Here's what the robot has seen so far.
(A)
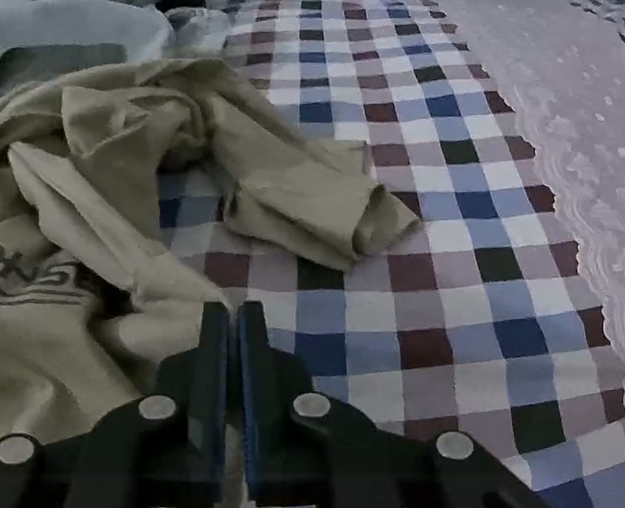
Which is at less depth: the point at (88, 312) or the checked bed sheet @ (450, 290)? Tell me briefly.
Going with the point at (88, 312).
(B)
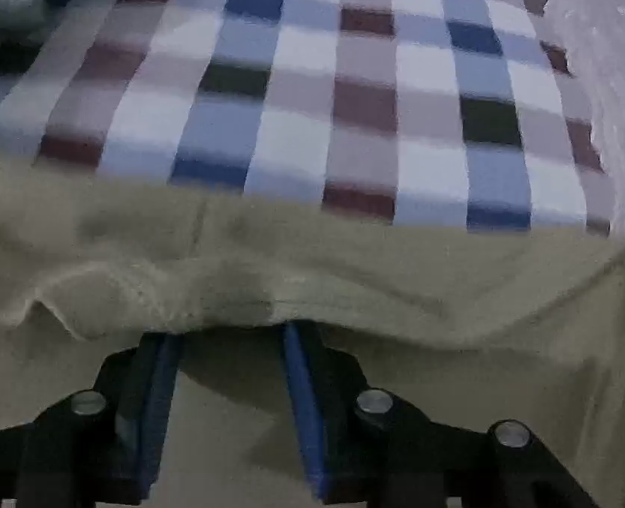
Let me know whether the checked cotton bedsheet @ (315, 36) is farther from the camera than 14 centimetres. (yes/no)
Yes.
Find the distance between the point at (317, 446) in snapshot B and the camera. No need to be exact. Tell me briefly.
It's roughly 7 centimetres from the lens.
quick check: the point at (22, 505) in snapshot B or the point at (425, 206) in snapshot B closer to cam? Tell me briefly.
The point at (22, 505) in snapshot B is closest.
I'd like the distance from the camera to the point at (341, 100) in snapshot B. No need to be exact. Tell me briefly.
About 17 centimetres.
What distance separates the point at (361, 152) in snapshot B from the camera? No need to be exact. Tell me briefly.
Its depth is about 16 centimetres.
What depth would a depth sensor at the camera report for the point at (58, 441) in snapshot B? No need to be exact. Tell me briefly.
I'd estimate 6 centimetres.
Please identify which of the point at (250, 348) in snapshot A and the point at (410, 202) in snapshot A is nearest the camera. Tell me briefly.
The point at (250, 348) in snapshot A is nearer the lens.
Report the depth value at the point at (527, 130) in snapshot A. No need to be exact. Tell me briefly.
It's roughly 31 centimetres from the lens.
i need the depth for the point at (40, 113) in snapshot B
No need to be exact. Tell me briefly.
Somewhere near 15 centimetres.
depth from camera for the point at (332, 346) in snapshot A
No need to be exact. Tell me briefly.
Looks like 22 centimetres.
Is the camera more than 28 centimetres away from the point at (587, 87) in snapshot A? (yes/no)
Yes.
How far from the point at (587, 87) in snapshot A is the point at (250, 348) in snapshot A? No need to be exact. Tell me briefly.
The distance is about 40 centimetres.
